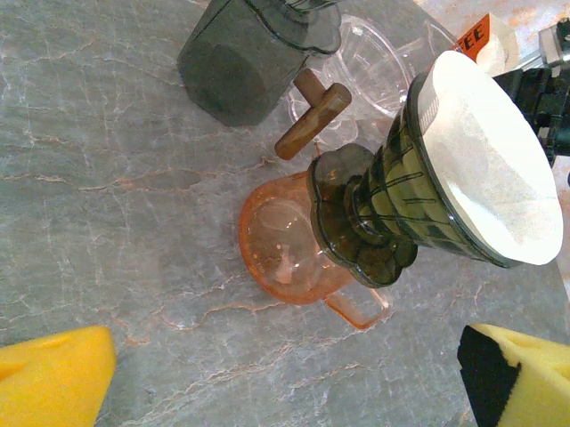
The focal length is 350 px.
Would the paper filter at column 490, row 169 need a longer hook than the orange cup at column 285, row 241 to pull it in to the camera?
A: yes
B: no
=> B
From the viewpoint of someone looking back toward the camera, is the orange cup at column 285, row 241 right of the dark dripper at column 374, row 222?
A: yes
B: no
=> A
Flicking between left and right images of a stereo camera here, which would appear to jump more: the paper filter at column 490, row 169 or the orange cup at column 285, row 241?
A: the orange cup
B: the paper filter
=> B
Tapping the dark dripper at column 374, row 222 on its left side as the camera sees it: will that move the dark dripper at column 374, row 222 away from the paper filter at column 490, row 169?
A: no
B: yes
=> A
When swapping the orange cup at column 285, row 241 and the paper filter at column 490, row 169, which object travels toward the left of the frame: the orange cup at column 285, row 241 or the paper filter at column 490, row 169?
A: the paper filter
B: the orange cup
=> A
